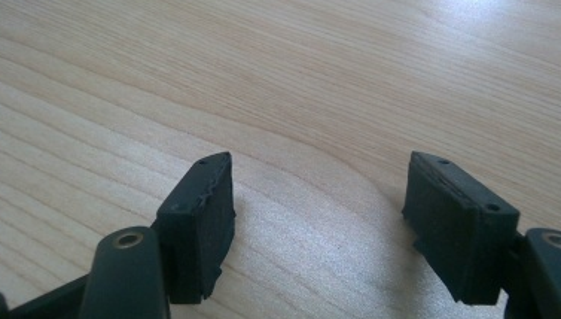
- Which of the spot at [261, 164] and the spot at [218, 246] is at the front, depth-wise?
- the spot at [218, 246]
- Can you tell how far the spot at [106, 160] is from the camera? No need to be exact.
- 0.12 m
- closer one? the spot at [134, 15] / the spot at [392, 261]
- the spot at [392, 261]
- please estimate depth for the spot at [509, 143]
No need to be exact.
- 0.12 m
- How far does the spot at [347, 239] lie from the point of view of this shot? No need to be exact.
- 0.10 m
